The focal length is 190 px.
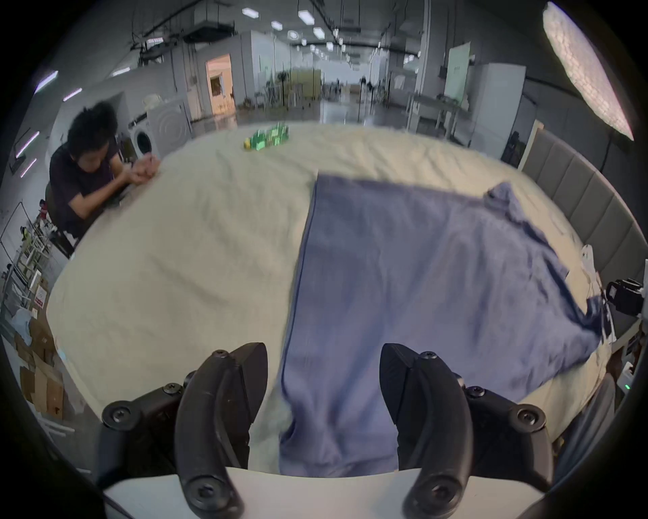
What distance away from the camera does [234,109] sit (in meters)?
4.671

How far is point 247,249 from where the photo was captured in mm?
235

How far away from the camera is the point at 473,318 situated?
0.176 metres

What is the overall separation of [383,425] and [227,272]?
0.228m

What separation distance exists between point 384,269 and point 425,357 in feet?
0.489

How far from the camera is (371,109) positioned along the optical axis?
397.6 cm

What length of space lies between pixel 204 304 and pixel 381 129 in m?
0.889

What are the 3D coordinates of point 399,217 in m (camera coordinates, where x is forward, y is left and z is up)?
(0.276, -0.115, 0.065)

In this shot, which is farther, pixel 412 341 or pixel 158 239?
pixel 158 239

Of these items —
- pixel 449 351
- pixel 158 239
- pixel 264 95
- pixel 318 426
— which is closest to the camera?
pixel 318 426

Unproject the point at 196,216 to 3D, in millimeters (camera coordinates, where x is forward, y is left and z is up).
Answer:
(283, 222, 77)

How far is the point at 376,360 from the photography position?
15.6 cm

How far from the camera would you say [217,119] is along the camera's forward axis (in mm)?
4013

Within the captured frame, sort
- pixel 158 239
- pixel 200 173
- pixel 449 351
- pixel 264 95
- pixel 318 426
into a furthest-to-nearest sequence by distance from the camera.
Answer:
pixel 264 95 → pixel 200 173 → pixel 158 239 → pixel 449 351 → pixel 318 426

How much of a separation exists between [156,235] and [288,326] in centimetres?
30.1

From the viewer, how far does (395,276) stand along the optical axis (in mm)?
211

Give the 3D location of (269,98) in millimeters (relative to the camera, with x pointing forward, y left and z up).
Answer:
(4252, 1639, 4807)

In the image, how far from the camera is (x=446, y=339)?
16.5 centimetres

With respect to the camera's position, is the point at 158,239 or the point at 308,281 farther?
the point at 158,239

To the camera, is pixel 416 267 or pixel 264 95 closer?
pixel 416 267

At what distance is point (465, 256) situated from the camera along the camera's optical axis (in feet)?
0.762

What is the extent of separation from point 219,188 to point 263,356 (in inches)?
14.21

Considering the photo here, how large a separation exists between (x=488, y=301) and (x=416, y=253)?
121 mm
